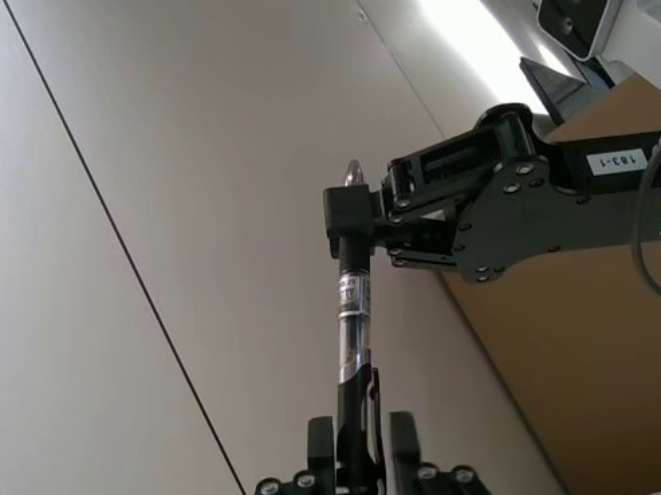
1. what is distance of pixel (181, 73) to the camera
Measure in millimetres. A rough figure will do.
813 millimeters
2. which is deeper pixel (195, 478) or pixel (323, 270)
pixel (323, 270)
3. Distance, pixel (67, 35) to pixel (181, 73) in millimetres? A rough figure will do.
163 millimeters
